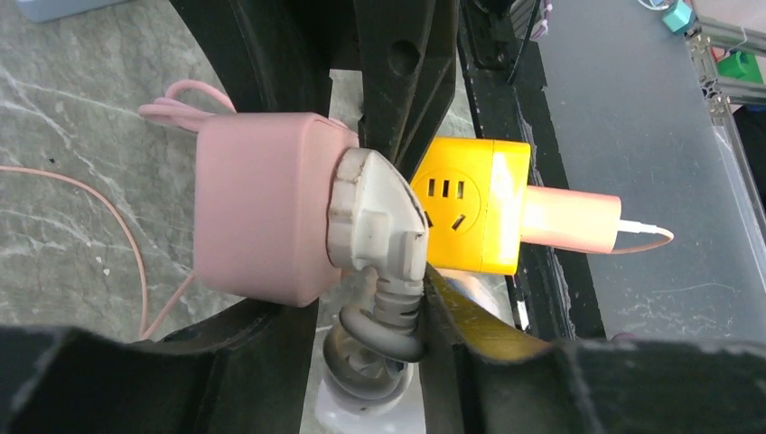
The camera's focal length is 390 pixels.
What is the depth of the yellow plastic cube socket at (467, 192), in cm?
17.0
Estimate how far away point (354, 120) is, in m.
0.393
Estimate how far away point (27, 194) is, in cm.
27.6
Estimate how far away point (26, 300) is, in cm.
26.3
